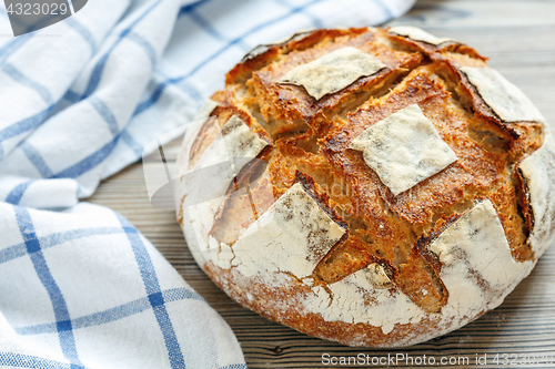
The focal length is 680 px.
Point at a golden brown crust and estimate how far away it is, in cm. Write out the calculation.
Position in the image: (359, 185)
Edges: (189, 165), (542, 142)
Size in the image = √((542 - 189)² + (165 - 142)²) = 354 px
Physical size ≈ 21.0 cm
Depth = focal length × physical size / size in the image = 680 × 21.0 / 354 = 40.3 cm
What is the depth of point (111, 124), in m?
0.503
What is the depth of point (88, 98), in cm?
49.9
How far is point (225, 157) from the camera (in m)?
0.410
